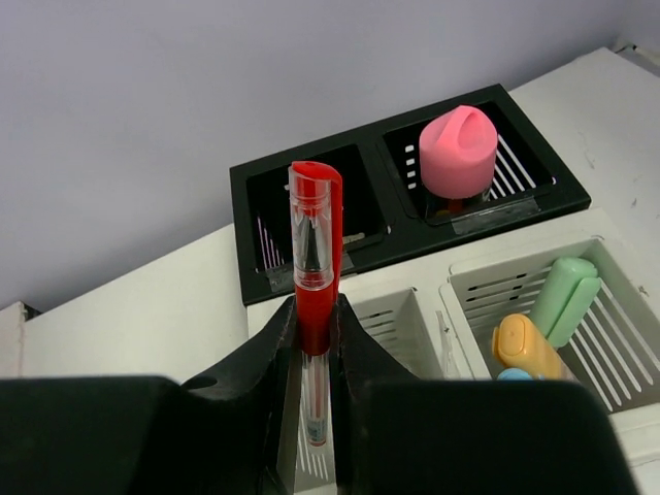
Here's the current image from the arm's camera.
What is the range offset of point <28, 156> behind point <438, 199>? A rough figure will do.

9 centimetres.

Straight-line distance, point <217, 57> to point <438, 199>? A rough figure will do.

22 centimetres.

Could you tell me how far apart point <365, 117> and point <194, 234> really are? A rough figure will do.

22 centimetres.

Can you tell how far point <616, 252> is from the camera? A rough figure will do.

19 centimetres.

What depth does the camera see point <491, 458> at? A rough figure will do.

3 centimetres.

